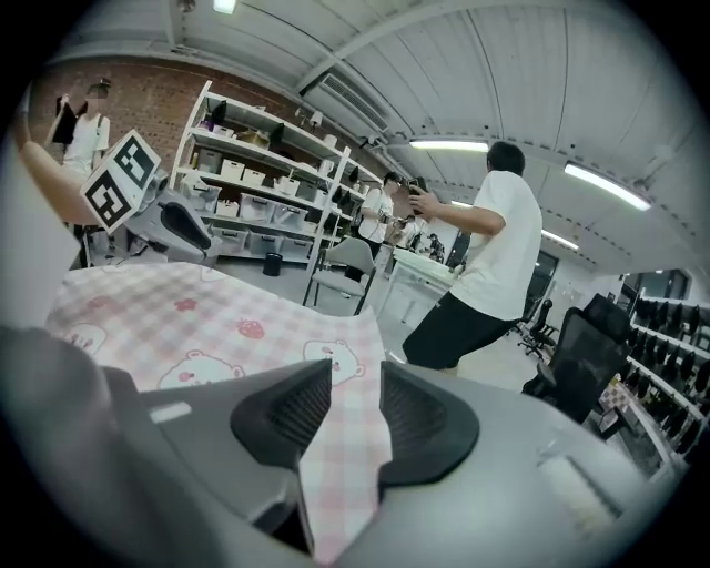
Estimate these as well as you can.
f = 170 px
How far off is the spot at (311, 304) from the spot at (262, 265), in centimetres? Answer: 105.4 cm
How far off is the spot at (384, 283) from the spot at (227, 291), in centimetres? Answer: 326.1 cm
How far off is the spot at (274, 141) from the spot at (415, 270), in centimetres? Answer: 210.0 cm
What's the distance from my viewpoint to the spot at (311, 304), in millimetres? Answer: 1799 mm
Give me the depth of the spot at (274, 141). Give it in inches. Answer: 58.7 in
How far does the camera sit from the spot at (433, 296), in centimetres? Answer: 139.6 cm
